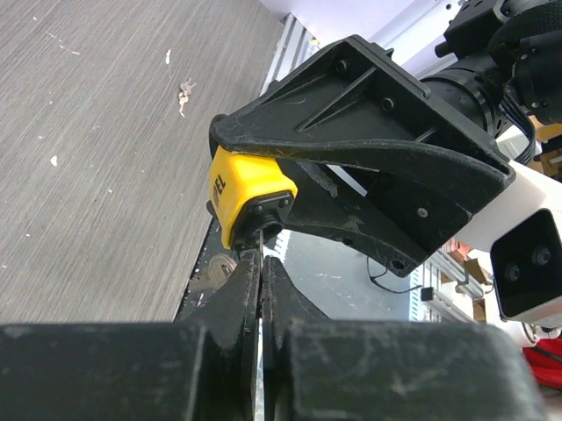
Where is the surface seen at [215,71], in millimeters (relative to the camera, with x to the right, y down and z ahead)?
(-103, -217, 588)

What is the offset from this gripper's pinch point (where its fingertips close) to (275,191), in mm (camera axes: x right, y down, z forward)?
(7, -27, 8)

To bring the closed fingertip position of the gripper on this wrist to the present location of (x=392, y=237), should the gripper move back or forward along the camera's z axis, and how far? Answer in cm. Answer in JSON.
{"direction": "forward", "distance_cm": 6.6}

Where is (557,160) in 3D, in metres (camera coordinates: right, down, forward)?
(2.932, -0.536, 4.126)

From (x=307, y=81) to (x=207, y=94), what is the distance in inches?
16.39

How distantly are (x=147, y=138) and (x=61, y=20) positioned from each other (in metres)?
0.166

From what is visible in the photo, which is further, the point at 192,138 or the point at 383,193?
the point at 192,138

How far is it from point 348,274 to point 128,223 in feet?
1.263

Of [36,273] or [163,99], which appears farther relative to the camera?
[163,99]

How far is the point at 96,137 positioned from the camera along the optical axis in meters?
0.423

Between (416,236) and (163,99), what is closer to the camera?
(416,236)

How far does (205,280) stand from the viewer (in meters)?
0.468

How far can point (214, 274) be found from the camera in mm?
478

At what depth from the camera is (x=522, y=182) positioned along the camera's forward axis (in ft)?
0.571

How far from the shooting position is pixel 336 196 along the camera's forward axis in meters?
0.221

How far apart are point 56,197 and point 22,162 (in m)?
0.046

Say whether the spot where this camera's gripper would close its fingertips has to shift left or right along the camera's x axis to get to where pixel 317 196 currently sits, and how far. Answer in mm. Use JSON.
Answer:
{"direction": "right", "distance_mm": 30}

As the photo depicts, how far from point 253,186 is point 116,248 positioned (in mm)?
304

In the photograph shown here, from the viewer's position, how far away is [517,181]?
0.175 m

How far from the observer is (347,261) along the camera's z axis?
67.0 centimetres

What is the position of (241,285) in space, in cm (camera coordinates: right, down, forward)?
(-1.1, 2.0, 10.3)

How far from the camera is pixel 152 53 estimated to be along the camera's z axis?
1.679 ft

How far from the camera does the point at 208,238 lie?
49.0cm

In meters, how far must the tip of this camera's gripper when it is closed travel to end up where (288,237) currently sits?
0.439

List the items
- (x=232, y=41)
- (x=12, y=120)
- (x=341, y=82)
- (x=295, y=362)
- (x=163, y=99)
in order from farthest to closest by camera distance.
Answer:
(x=232, y=41) → (x=163, y=99) → (x=12, y=120) → (x=341, y=82) → (x=295, y=362)

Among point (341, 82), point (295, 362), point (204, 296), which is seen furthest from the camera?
point (204, 296)

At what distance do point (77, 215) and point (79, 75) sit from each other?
0.170 m
